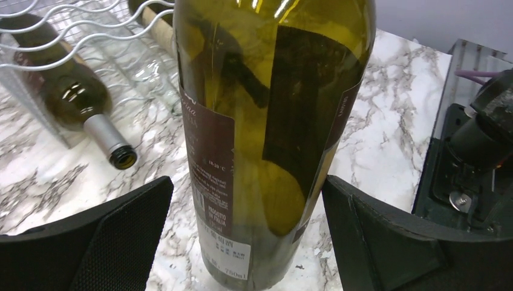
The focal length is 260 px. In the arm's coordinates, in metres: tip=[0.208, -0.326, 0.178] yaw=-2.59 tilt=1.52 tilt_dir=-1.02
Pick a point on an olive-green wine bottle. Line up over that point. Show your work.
Olive-green wine bottle: at (161, 31)
Where the gripper would land: (246, 181)
Error right in the image ≈ -0.133 m
Error up in the image ≈ 0.303 m
Image right, in the arm's axes = (cos(yaw), sin(yaw)) = (cos(-2.59), sin(-2.59)) = (-0.852, -0.524)
Image up, in the arm's axes = (-sin(yaw), cos(yaw)) = (0.524, -0.852)
Move = error right × image right + error up × image up = -0.133 × (-0.852, -0.524) + 0.303 × (0.524, -0.852) = (0.272, -0.188) m
New position = tip + move = (0.208, -0.326) + (0.272, -0.188) = (0.480, -0.514) m
Length of the move = √(0.272² + (-0.188)²) = 0.331 m
Already lined up (within 0.02 m)? 0.331 ≥ 0.02, so no
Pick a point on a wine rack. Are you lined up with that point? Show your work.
Wine rack: at (127, 100)
Where the gripper would land: (246, 181)
Error right in the image ≈ -0.179 m
Error up in the image ≈ 0.218 m
Image right, in the arm's axes = (cos(yaw), sin(yaw)) = (cos(-2.59), sin(-2.59)) = (-0.852, -0.524)
Image up, in the arm's axes = (-sin(yaw), cos(yaw)) = (0.524, -0.852)
Move = error right × image right + error up × image up = -0.179 × (-0.852, -0.524) + 0.218 × (0.524, -0.852) = (0.267, -0.092) m
New position = tip + move = (0.208, -0.326) + (0.267, -0.092) = (0.475, -0.418) m
Length of the move = √(0.267² + (-0.092)²) = 0.282 m
Lined up (within 0.02 m)? 0.282 ≥ 0.02, so no
